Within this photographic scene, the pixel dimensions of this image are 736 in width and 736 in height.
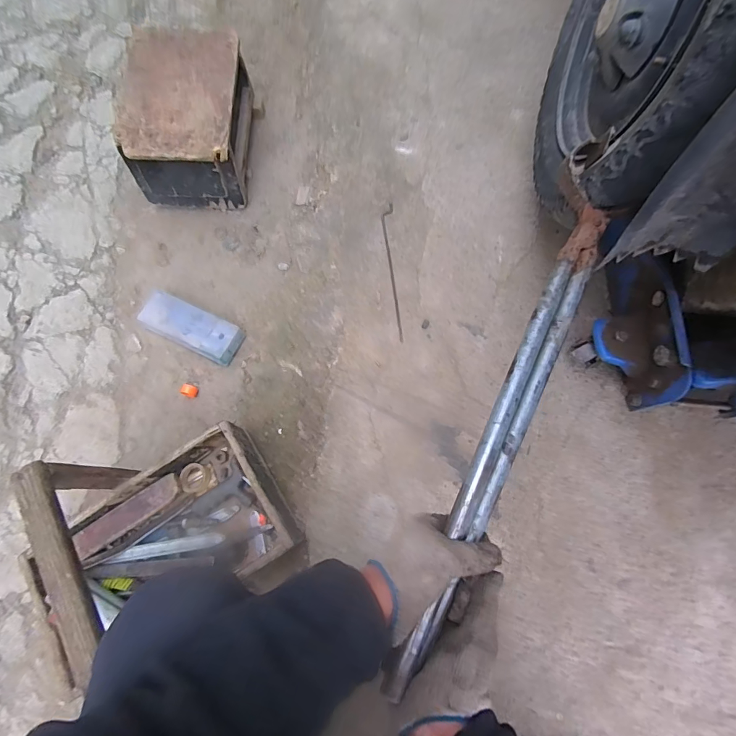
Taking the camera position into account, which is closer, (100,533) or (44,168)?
(100,533)

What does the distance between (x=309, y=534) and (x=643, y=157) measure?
694mm

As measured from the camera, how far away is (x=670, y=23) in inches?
18.06

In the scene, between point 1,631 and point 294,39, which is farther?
point 294,39

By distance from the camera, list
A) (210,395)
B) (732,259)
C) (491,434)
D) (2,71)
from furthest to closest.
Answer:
(2,71)
(210,395)
(732,259)
(491,434)

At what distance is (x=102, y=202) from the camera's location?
0.917 metres

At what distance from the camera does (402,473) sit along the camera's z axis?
0.708 metres

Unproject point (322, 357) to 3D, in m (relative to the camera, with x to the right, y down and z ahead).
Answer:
(-0.088, -0.020, 0.771)

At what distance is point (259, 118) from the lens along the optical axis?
95.5 cm

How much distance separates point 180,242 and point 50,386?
39.7 cm

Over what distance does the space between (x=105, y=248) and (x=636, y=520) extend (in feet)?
3.857

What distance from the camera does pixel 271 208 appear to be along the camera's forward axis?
0.893 m

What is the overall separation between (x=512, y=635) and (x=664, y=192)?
64.0 centimetres

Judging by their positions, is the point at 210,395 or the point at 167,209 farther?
the point at 167,209

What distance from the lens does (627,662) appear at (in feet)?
2.050

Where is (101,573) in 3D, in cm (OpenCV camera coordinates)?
(-44.6, 34.4, 67.3)

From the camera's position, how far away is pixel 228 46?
801mm

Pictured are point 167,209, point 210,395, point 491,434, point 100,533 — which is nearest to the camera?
point 491,434

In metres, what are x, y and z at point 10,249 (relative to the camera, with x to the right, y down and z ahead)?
(-0.792, -0.263, 0.889)

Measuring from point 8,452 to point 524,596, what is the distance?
3.285 ft

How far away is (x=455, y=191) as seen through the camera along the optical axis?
841mm

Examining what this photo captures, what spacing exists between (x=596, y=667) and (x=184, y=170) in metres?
1.135

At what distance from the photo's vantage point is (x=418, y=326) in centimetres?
75.8
